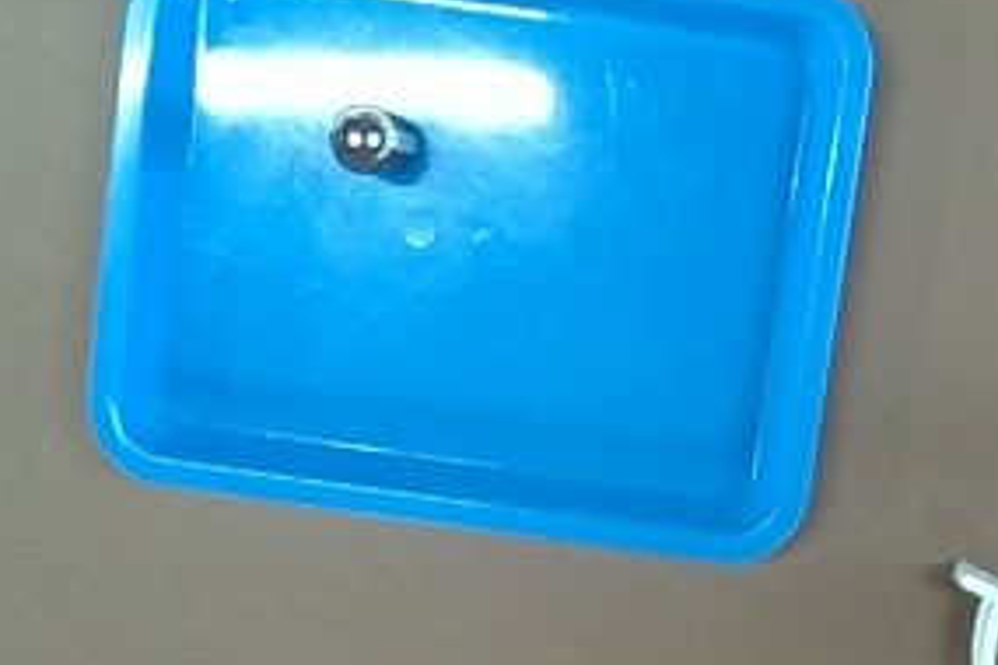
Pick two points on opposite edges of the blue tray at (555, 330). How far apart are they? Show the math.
Actual span ≈ 33.0 cm
Edges: (113, 182), (838, 282)
Span in pixels = sqrt((838 - 113)^2 + (282 - 182)^2) = 732 px
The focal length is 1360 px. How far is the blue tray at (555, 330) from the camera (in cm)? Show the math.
Depth = focal length * actual span / span in pixels = 1360 * 33.0 / 732 = 61.3 cm
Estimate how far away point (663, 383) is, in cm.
64.4
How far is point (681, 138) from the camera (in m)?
0.633
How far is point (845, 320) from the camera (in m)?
0.641
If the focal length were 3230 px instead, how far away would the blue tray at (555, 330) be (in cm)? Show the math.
Depth = focal length * actual span / span in pixels = 3230 * 33.0 / 732 = 145.6 cm
